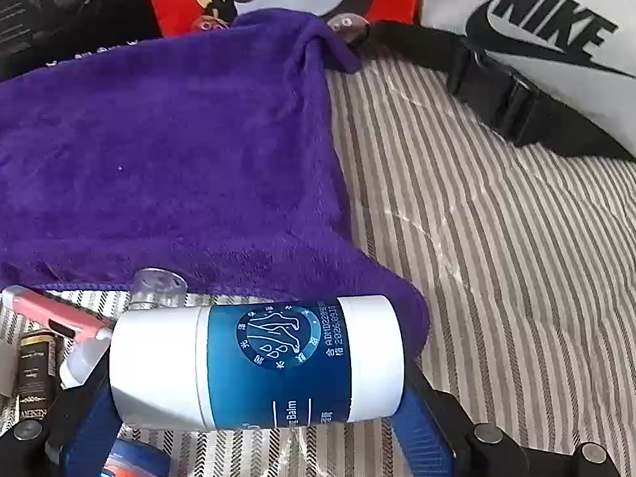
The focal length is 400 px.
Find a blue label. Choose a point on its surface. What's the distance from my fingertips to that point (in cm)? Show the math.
Where the fingertips would meet: pixel (262, 356), depth ≈ 12.9 cm
Blue label: pixel (277, 360), depth ≈ 9.4 cm
Forward = object depth − fingertip depth = 9.4 − 12.9 = -3.5 cm
Right of the fingertips ≈ 0.3 cm
Down from the fingertips ≈ -0.9 cm
Total distance = √(forward² + right² + down²) = √((-3.5)² + 0.3² + (-0.9)²) = 3.6 cm
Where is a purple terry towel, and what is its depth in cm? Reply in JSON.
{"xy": [187, 155], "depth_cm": 25.3}
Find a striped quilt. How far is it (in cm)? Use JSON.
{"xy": [579, 290], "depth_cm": 16.4}
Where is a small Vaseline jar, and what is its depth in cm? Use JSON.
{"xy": [133, 474], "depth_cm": 13.6}
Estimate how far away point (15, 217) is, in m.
0.251
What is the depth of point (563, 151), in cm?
21.5
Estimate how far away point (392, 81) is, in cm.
28.0
